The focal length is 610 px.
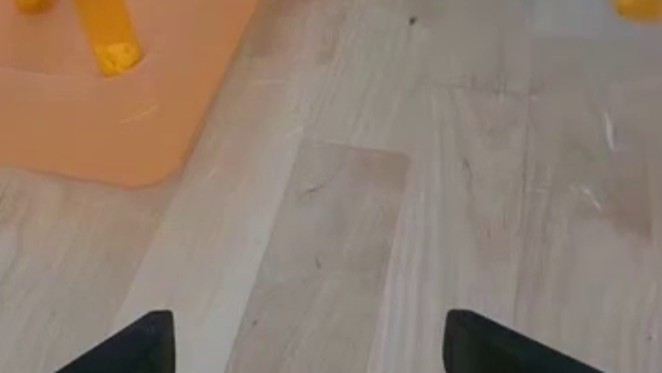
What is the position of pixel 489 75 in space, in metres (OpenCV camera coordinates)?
(0.072, -0.051, 0.296)

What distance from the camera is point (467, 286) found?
0.225m

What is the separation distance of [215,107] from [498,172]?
130 millimetres

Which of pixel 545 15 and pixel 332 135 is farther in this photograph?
pixel 545 15

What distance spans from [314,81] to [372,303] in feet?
0.402

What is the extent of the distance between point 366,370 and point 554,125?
0.140 m

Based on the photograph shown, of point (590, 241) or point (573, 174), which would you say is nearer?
point (590, 241)

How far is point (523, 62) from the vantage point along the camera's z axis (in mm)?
302

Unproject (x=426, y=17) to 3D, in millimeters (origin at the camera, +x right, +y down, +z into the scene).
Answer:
(47, -86, 325)

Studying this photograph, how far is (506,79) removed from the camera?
0.967 ft

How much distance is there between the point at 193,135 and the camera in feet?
0.879

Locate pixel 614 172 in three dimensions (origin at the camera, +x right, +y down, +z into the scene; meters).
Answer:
(0.113, -0.005, 0.258)

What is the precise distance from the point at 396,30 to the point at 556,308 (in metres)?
0.164

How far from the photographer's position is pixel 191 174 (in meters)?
0.260

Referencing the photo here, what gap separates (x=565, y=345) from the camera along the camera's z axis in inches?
8.27

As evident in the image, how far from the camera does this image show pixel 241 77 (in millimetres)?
299

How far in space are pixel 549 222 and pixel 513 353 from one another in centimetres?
16.6

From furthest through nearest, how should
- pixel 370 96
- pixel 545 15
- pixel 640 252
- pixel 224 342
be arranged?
1. pixel 545 15
2. pixel 370 96
3. pixel 640 252
4. pixel 224 342

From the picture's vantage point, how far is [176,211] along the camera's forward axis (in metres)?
0.247

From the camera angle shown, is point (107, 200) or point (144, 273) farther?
point (107, 200)

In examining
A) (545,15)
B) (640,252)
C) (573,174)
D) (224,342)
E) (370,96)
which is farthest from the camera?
(545,15)

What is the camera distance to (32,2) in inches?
13.14

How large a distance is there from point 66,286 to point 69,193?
4.8 centimetres
